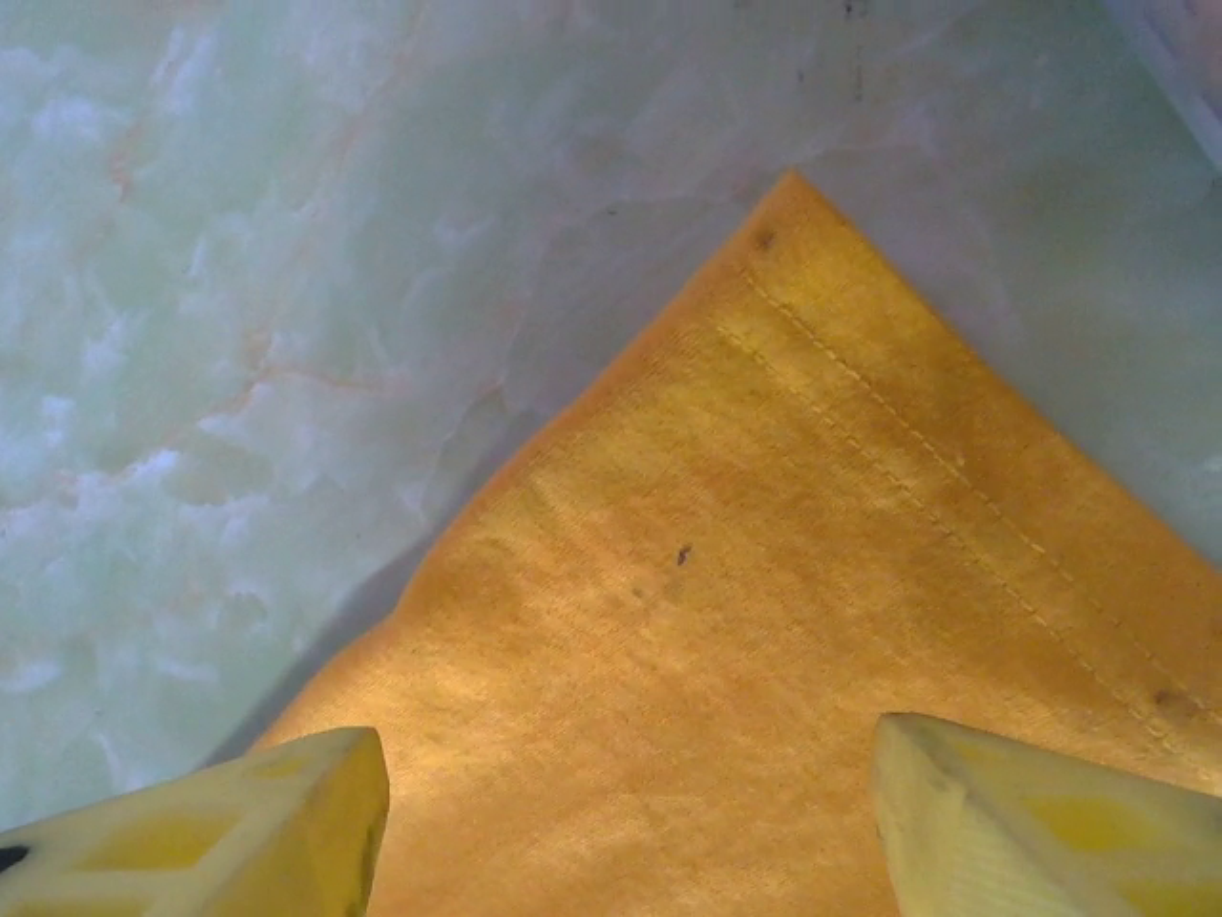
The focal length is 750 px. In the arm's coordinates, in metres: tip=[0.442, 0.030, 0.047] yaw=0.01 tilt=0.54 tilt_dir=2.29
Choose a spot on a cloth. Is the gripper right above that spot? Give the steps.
Cloth: pixel (799, 526)
Where the gripper would land: (697, 675)
Offset right in the image ≈ 0.016 m
Offset up in the image ≈ 0.024 m
Image right, in the arm's axes = (cos(yaw), sin(yaw)) = (cos(0.01), sin(0.01)) = (1.000, 0.010)
Image up, in the arm's axes = (-sin(yaw), cos(yaw)) = (-0.010, 1.000)
Move = offset right * image right + offset up * image up = 0.016 * (1.000, 0.010) + 0.024 * (-0.010, 1.000) = (0.016, 0.024) m
New position = tip + move = (0.442, 0.030) + (0.016, 0.024) = (0.458, 0.054) m
Distance to move = sqrt(0.016^2 + 0.024^2) = 0.029 m
Lined up (within 0.02 m)? 0.029 >= 0.02, so no
